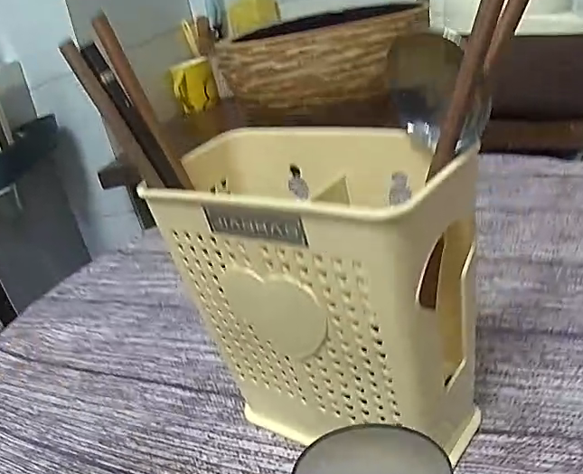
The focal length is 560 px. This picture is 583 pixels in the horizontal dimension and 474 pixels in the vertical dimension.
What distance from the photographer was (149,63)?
1109 millimetres

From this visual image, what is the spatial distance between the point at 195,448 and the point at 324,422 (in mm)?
90

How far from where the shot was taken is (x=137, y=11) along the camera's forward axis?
42.03 inches

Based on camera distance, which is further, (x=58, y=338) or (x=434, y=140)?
(x=58, y=338)

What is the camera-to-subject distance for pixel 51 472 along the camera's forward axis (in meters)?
0.324

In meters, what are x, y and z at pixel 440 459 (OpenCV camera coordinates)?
(0.036, 0.053, 0.123)

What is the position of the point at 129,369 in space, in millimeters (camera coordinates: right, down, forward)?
(-124, 95, 400)

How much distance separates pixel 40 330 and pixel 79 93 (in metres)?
0.627

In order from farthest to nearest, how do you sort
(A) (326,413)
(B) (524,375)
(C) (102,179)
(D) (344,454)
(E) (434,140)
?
(C) (102,179) → (B) (524,375) → (A) (326,413) → (E) (434,140) → (D) (344,454)

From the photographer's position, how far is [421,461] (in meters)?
0.123

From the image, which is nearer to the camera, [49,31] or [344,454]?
[344,454]

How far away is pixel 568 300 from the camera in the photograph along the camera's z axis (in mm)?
339

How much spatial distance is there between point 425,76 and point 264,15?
1.054 meters

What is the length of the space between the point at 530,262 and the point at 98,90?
0.314 meters

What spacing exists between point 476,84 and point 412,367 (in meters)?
0.109

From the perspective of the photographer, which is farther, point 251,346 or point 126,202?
point 126,202

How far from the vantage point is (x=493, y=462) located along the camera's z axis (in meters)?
0.247

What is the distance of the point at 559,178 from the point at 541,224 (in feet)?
0.316

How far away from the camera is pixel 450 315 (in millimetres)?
219

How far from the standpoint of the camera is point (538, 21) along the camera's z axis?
59.4cm

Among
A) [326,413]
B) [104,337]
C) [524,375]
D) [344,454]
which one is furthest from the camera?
[104,337]

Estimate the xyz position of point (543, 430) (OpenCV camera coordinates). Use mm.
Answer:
(130, 97, 254)

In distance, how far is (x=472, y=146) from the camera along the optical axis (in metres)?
0.198
